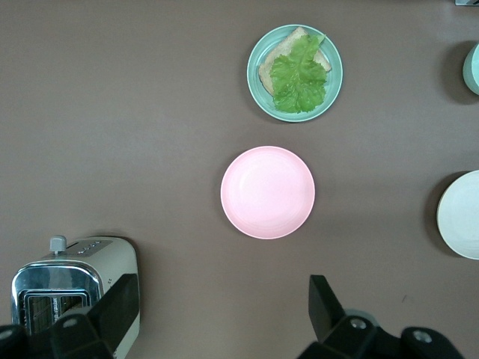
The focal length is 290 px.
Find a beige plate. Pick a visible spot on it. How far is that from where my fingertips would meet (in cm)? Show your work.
Where the fingertips would meet: at (223, 292), depth ≈ 16.4 cm
Beige plate: at (460, 215), depth ≈ 63.7 cm
Ahead = object depth - fingertip depth = 63.7 - 16.4 = 47.3 cm
Right of the fingertips ≈ 49.5 cm
Down from the fingertips ≈ 1.1 cm
Distance = sqrt(ahead^2 + right^2 + down^2) = sqrt(47.3^2 + 49.5^2 + 1.1^2) = 68.5 cm
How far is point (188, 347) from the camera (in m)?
0.665
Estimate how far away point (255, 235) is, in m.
0.627
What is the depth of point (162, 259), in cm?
64.9
